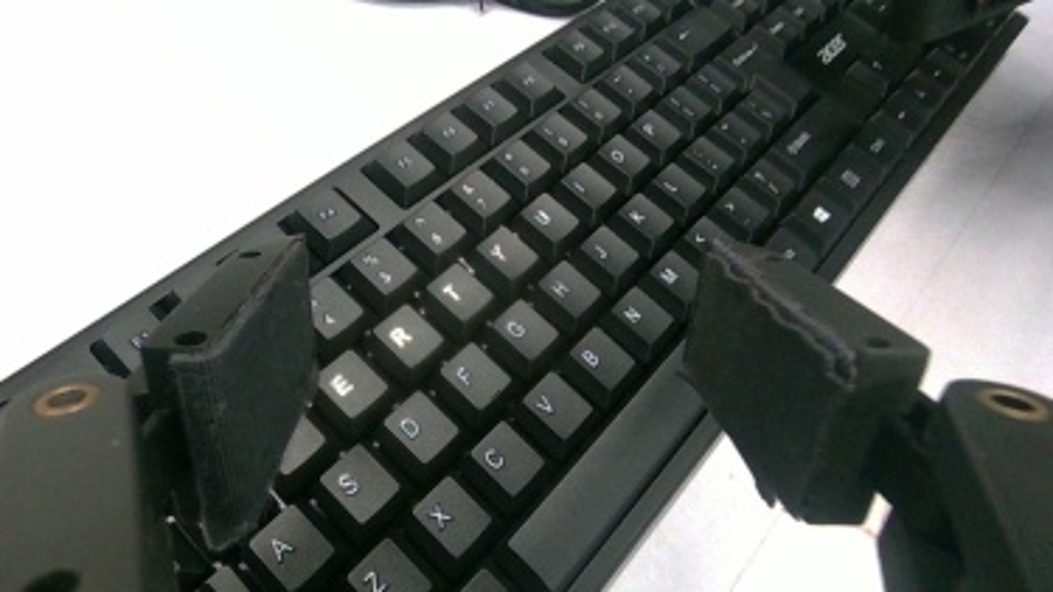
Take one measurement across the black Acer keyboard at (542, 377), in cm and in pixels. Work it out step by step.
Real span ≈ 12.9 cm
Edges: (389, 137), (641, 532)
Apparent span = sqrt((641 - 389)^2 + (532 - 137)^2) = 469 px
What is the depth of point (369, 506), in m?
0.131
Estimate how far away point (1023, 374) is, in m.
0.199
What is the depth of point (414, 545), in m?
0.133
